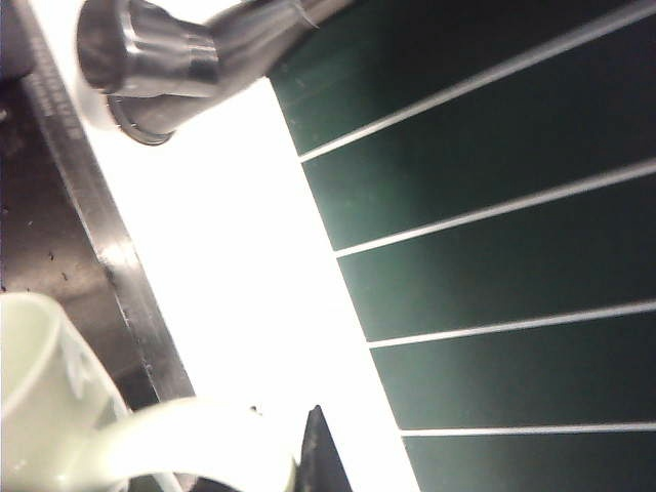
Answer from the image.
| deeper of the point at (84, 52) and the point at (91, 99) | point at (91, 99) |
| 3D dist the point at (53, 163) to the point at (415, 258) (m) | 0.230 |
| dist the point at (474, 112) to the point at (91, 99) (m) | 0.233 |
